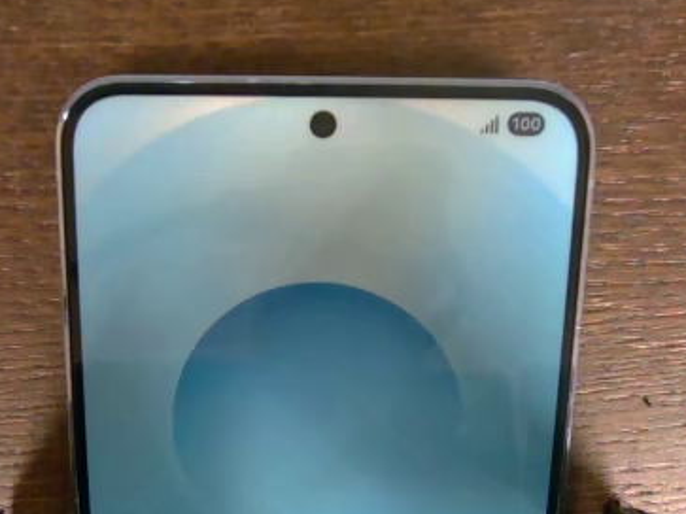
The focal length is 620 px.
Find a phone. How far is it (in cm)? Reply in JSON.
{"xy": [322, 223], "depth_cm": 8.4}
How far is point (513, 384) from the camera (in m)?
0.09
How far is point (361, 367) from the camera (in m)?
0.09
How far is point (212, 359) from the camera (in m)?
0.09
